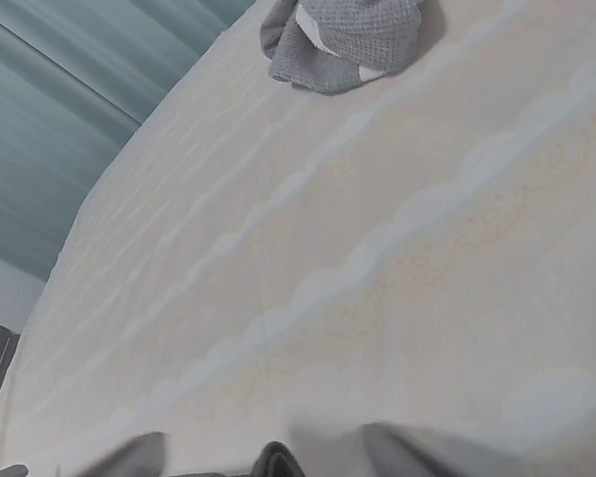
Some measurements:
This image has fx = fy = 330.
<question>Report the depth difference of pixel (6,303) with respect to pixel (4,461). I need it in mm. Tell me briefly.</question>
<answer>Looks like 1426 millimeters.</answer>
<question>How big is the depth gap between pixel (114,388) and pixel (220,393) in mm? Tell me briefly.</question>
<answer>Depth difference is 71 millimeters.</answer>
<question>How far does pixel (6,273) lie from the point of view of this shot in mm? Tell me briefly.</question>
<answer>Approximately 1859 millimeters.</answer>
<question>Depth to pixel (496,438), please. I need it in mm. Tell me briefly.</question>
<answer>Approximately 70 millimeters.</answer>
